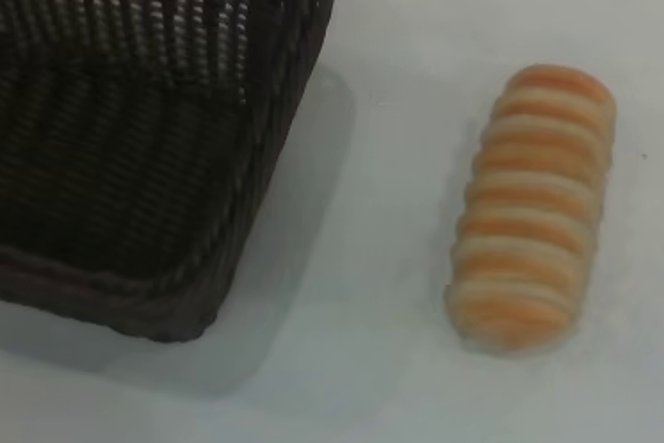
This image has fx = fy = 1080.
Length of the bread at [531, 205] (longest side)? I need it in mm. 141 millimetres
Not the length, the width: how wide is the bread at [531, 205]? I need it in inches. 2.5 inches
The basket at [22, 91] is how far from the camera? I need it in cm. 57.6 centimetres
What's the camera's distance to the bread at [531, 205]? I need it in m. 0.491 metres
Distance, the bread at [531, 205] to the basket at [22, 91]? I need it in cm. 27.6 centimetres
